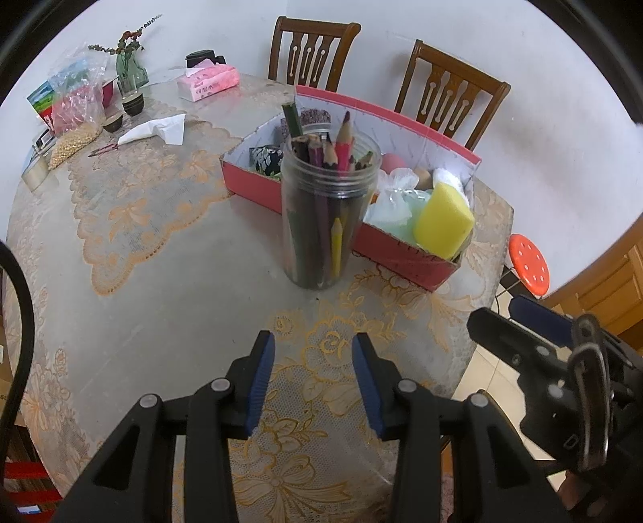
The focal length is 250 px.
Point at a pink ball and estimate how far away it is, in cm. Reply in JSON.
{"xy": [392, 160], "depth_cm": 28.6}
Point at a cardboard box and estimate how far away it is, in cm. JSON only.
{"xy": [396, 133], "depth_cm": 27.2}
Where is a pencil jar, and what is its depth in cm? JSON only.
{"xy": [324, 204], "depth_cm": 13.4}
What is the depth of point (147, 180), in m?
0.294
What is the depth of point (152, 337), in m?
0.195
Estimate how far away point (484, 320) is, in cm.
10.2
